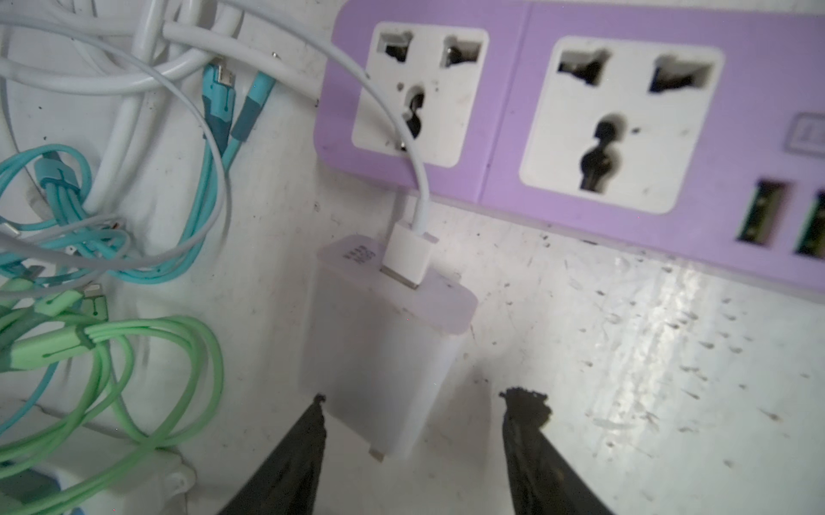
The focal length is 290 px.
Question: Suppose the wrist-camera picture is spun 180 degrees. Of the white charger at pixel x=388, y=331 or the power strip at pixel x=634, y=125, which ends up closer to the image's bottom?
Answer: the power strip

Question: If a wipe transition reveals the image starting from the left edge, is the gripper revealed after or before the power strip?
Answer: before

Question: Horizontally in the camera view, the space between the white charger and the power strip lies on which side of the white charger, right or left?
Answer: right

